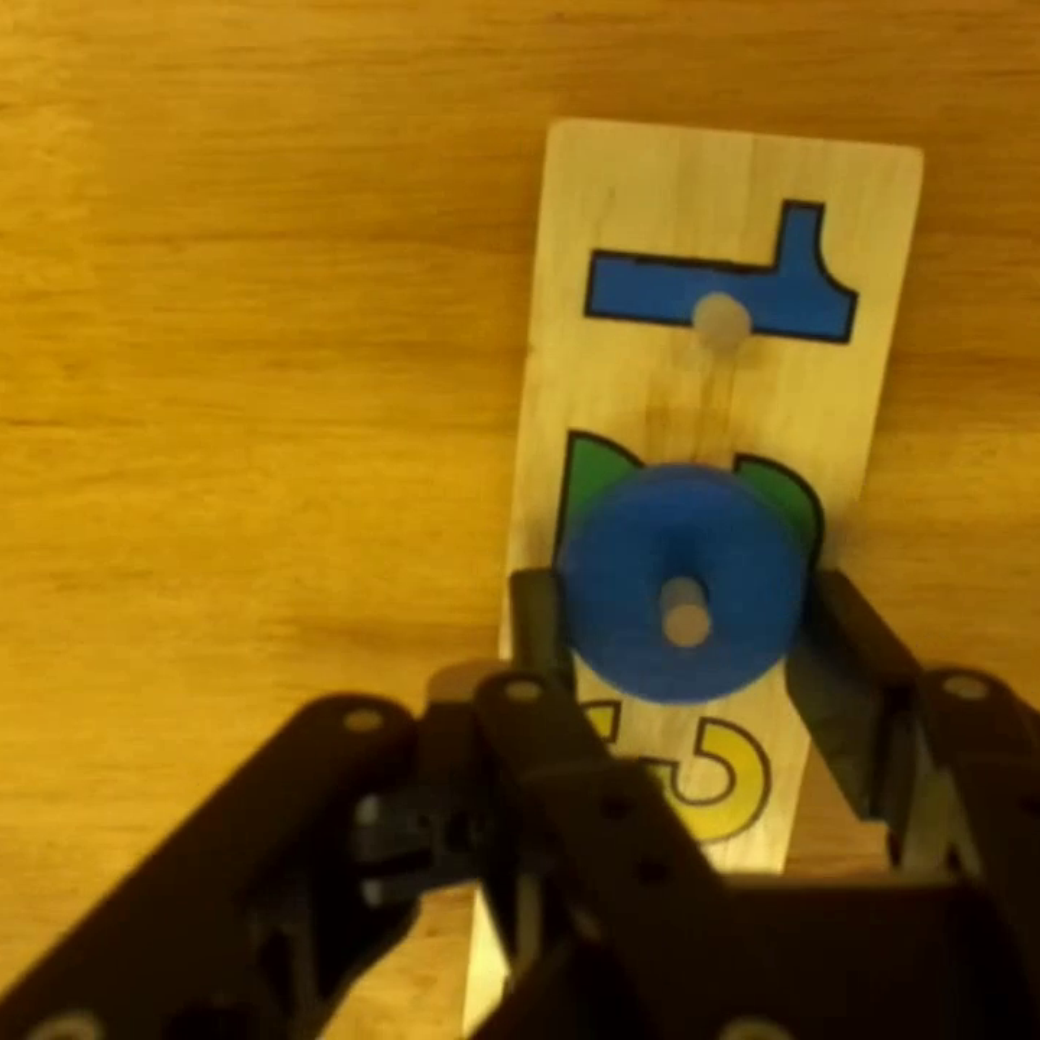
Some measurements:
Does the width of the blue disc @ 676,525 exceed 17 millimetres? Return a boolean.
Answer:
true
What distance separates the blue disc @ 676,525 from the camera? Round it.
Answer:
Around 16 centimetres.
